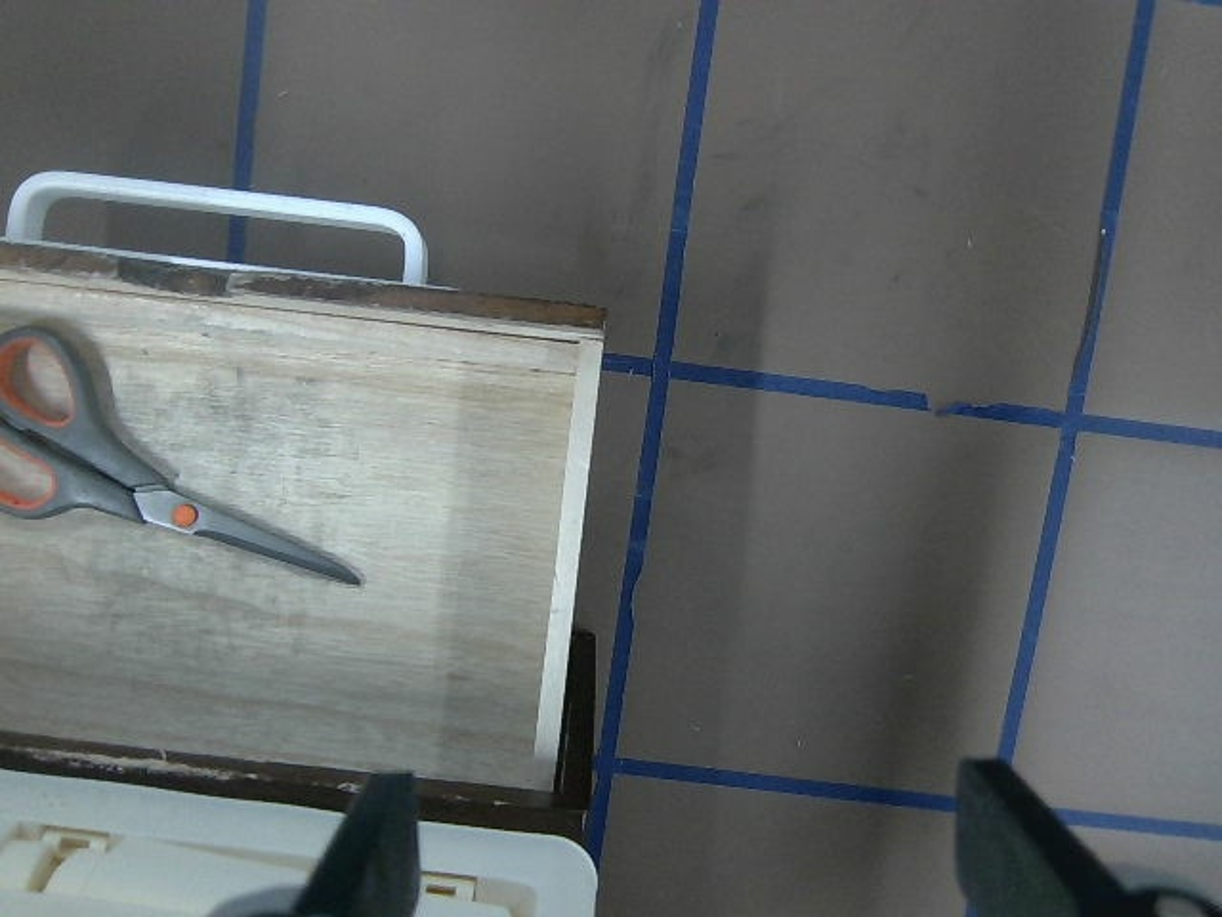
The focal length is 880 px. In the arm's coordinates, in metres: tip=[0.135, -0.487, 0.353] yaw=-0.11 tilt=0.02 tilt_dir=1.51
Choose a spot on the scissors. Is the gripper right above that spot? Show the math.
Scissors: pixel (65, 447)
Where the gripper would land: (638, 515)
Error right in the picture: about -0.254 m
Error up in the picture: about 0.049 m
Picture right, in the arm's axes = (cos(yaw), sin(yaw)) = (cos(-0.11), sin(-0.11)) = (0.994, -0.110)
Picture up, in the arm's axes = (-sin(yaw), cos(yaw)) = (0.110, 0.994)
Move = error right * picture right + error up * picture up = -0.254 * (0.994, -0.110) + 0.049 * (0.110, 0.994) = (-0.247, 0.077) m
Target = tip + move = (0.135, -0.487) + (-0.247, 0.077) = (-0.112, -0.410) m
Length of the move = sqrt((-0.247)^2 + 0.077^2) = 0.259 m
Lined up (within 0.02 m)? 0.259 >= 0.02, so no
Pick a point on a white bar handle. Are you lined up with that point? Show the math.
White bar handle: pixel (41, 190)
Where the gripper would land: (638, 515)
Error right in the picture: about -0.245 m
Error up in the picture: about 0.156 m
Picture right, in the arm's axes = (cos(yaw), sin(yaw)) = (cos(-0.11), sin(-0.11)) = (0.994, -0.110)
Picture up, in the arm's axes = (-sin(yaw), cos(yaw)) = (0.110, 0.994)
Move = error right * picture right + error up * picture up = -0.245 * (0.994, -0.110) + 0.156 * (0.110, 0.994) = (-0.226, 0.182) m
Target = tip + move = (0.135, -0.487) + (-0.226, 0.182) = (-0.091, -0.305) m
Length of the move = sqrt((-0.226)^2 + 0.182^2) = 0.290 m
Lined up (within 0.02 m)? 0.290 >= 0.02, so no
